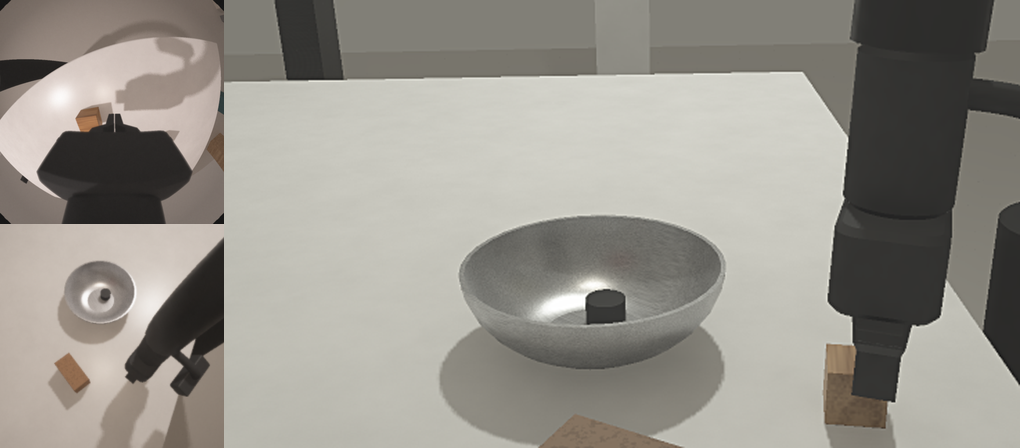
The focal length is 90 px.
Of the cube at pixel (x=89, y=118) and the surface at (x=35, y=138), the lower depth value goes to the cube at pixel (x=89, y=118).
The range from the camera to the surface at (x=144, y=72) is 133 millimeters.
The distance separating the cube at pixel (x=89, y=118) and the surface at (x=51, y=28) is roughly 1164 millimeters.
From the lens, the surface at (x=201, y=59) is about 114 millimeters away.
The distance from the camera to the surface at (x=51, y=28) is 553 millimeters.
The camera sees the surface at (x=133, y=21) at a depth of 587 millimeters.
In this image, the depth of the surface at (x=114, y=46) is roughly 116 millimeters.
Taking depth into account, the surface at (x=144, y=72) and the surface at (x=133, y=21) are 939 millimeters apart.
